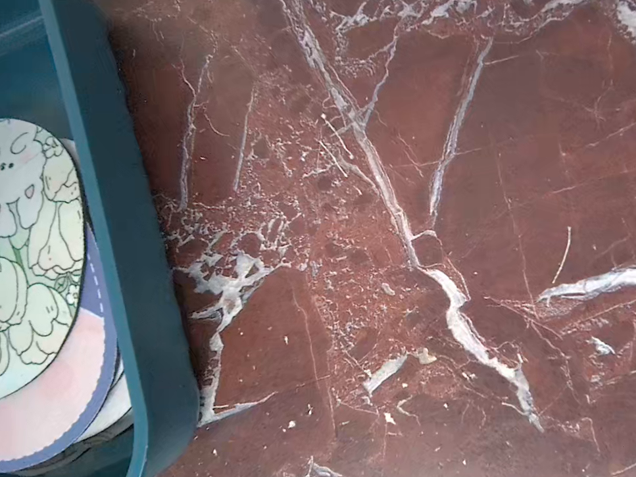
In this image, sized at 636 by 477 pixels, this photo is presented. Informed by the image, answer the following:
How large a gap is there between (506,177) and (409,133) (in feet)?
0.228

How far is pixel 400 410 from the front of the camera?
0.274 metres

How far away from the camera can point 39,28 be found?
391 millimetres

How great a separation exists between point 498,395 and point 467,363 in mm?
26

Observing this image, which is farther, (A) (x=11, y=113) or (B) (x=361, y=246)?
(A) (x=11, y=113)

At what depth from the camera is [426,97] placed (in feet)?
0.942

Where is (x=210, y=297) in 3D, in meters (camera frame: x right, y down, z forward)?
(-0.069, 0.038, 0.331)

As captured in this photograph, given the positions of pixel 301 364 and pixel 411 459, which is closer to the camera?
pixel 411 459

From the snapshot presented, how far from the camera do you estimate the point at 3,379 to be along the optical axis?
1.106 ft

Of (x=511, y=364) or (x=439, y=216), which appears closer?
(x=511, y=364)

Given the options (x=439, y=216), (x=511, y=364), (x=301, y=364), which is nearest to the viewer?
(x=511, y=364)

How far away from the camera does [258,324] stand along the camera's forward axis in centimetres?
31.5

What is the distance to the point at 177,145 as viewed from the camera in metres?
0.352

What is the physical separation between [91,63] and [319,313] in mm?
204

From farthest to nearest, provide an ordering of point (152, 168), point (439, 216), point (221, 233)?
1. point (152, 168)
2. point (221, 233)
3. point (439, 216)

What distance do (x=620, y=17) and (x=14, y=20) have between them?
429mm

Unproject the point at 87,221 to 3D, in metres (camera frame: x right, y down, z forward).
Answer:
(-0.138, -0.009, 0.320)

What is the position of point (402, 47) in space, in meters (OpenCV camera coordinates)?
(0.059, -0.120, 0.297)

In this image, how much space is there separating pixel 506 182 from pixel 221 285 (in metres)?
0.203

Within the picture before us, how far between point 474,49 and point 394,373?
204 millimetres

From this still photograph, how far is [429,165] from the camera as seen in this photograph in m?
0.282

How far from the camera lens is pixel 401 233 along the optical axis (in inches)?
11.19

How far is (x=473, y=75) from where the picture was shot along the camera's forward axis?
0.277 m
